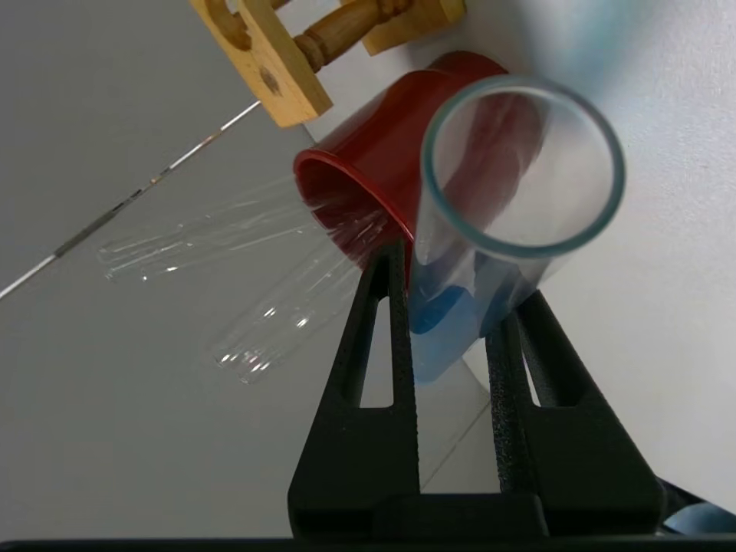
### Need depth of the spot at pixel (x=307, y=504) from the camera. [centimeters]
Roughly 6.9 cm.

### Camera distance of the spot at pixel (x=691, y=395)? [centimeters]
I'd estimate 28.5 cm.

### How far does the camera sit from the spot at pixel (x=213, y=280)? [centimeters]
Maybe 39.2 cm.

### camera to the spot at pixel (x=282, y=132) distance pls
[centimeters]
Its depth is about 39.6 cm.

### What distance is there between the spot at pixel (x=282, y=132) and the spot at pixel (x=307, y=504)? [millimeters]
363 mm

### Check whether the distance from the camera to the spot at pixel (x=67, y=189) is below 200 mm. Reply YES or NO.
NO.

